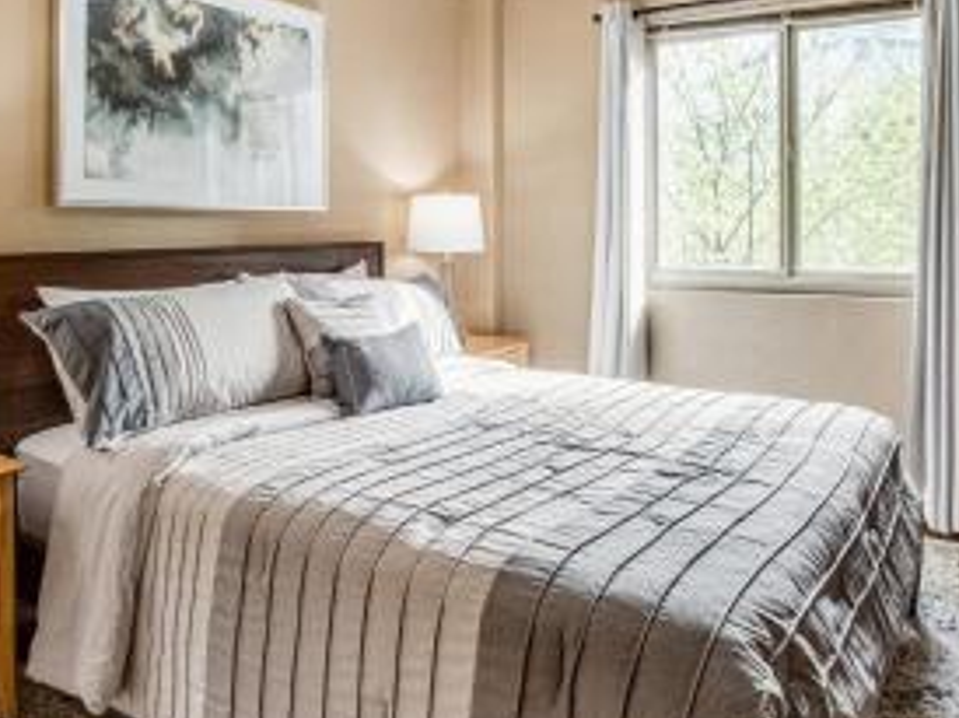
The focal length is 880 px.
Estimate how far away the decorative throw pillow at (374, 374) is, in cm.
277.9
